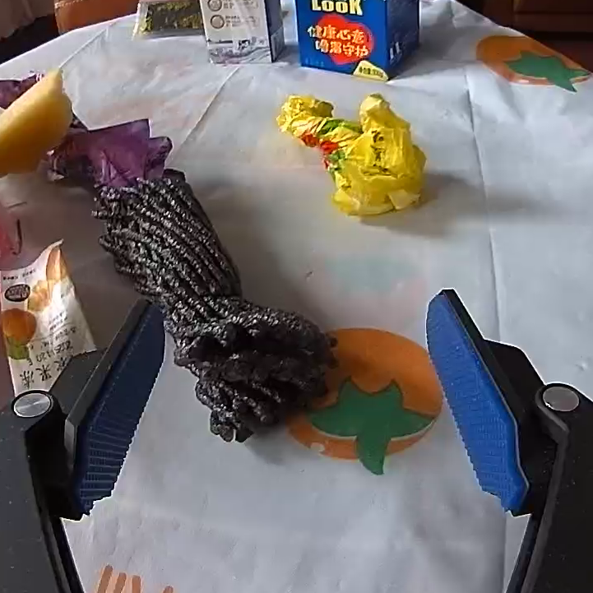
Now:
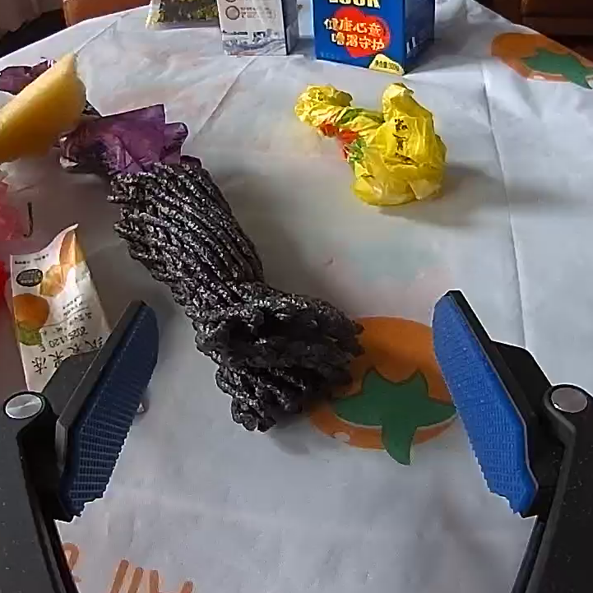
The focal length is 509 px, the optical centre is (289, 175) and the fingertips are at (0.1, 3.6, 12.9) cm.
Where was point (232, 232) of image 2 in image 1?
[210, 247]
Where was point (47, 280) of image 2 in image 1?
[34, 296]
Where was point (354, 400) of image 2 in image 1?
[329, 410]
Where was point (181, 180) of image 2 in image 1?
[162, 195]
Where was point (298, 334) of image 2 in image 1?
[272, 349]
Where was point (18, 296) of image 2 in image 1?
[7, 311]
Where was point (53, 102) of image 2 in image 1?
[40, 118]
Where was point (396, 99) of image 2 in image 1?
[373, 111]
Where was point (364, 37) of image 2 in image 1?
[348, 44]
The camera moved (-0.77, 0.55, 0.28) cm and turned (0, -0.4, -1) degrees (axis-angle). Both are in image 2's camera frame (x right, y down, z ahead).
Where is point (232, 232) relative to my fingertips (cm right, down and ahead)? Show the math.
Same point in image 1: (210, 247)
Lens distortion: small
With the camera's turn undone = (210, 247) rotated by (0, 0.4, 1) degrees = (212, 246)
Shift in x = 212 - 232 = -20 px
Pixels from centre = 212 - 289 = -77 px
Depth = (focal length * move right - pixels from centre * move ahead) / shift = (509 * (-0.77) - (-77) * 0.28) / (-20) = (-391.93 - (-21.56)) / (-20) = -370.37 / (-20) = 18.5 cm
Right of the camera = (x - centre x) * depth / focal length = (232 - 289) * 18.5 / 509 = -2.1 cm
Down from the camera = (y - centre y) * depth / focal length = (232 - 175) * 18.5 / 509 = 2.1 cm
From the fingertips = (right, down, depth) - fingertips = (-2.1, 2.1, 18.5) - (0.1, 3.6, 12.9) = (-2.2, -1.5, 5.6) cm
Is that point where the fingertips would close? no
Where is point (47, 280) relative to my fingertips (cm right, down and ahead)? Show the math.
Same point in image 1: (34, 296)
Lens distortion: too large to triangulate
Depth ≈ 17.9 cm
Right of the camera ≈ -9.4 cm
Down from the camera ≈ 4.1 cm
From the fingertips = (right, down, depth) - fingertips = (-9.4, 4.1, 17.9) - (0.1, 3.6, 12.9) = (-9.5, 0.5, 5.0) cm
Is that point where the fingertips would close? no
